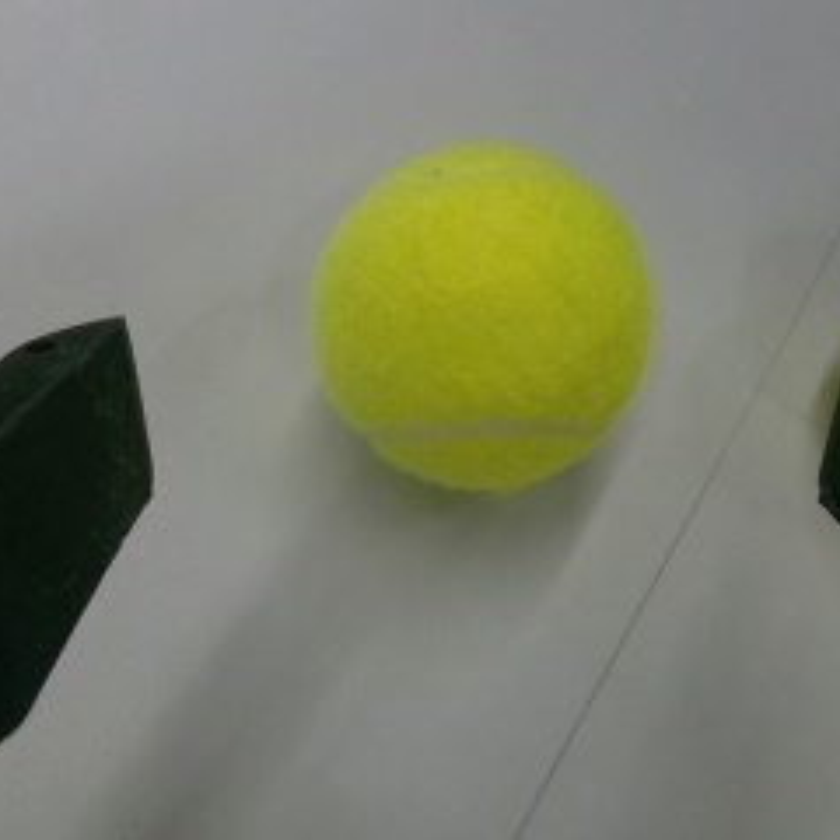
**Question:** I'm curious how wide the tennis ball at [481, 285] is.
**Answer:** approximately 6.0 centimetres

